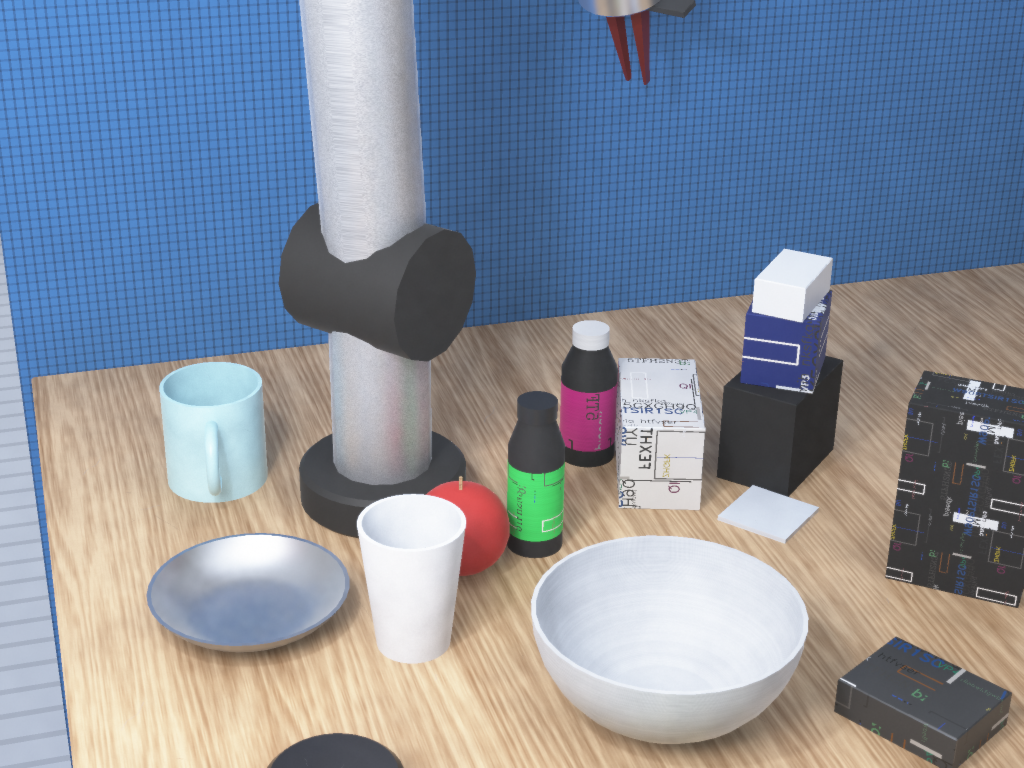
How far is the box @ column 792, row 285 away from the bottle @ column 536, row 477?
0.25 m
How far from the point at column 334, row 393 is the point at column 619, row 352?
0.39 m
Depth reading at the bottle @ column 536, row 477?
1.25 m
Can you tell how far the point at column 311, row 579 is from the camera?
1.24 m
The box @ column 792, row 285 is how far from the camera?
1.31 m
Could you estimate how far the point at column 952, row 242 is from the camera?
1.77 m
